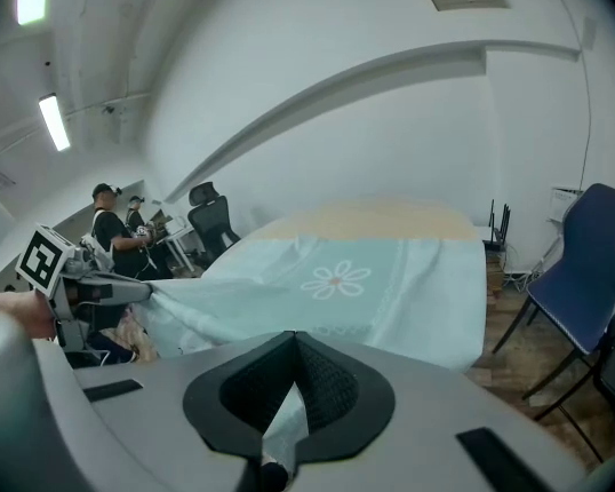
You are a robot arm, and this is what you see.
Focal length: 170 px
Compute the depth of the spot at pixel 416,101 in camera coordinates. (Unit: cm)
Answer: The camera is 74.0cm from the spot at pixel 416,101.
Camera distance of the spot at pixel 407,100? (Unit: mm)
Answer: The spot at pixel 407,100 sits about 762mm away.
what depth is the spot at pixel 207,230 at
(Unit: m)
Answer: Roughly 1.573m.
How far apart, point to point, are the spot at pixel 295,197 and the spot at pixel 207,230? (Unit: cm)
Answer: Straight line: 93.5cm.
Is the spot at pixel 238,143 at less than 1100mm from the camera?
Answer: No.
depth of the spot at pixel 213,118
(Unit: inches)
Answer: 51.9in from the camera.
